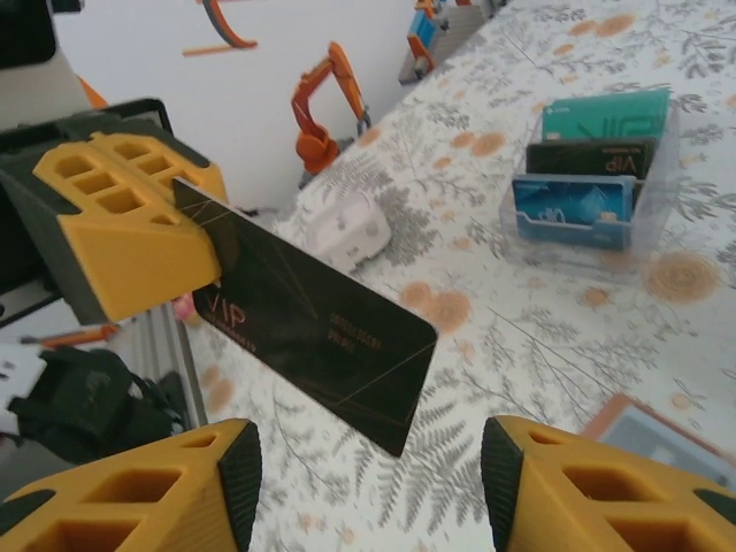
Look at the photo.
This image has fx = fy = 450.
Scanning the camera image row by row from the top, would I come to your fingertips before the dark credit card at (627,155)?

No.

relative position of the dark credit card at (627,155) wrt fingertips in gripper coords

0.182m right, 0.007m up, 0.255m forward.

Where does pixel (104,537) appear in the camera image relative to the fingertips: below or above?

Below.

